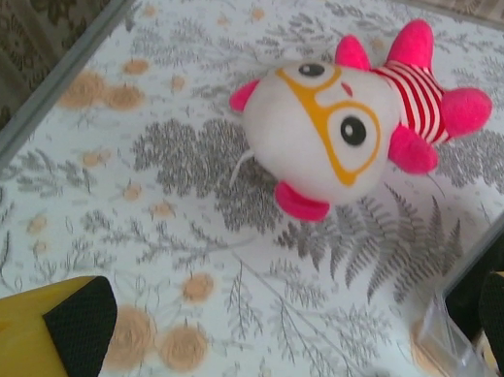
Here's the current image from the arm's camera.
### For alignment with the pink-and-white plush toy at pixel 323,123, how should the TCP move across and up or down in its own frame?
right: 20 mm, down: 21 mm

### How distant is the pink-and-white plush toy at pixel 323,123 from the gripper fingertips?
171 mm

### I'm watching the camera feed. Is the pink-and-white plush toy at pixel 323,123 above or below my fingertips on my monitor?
above

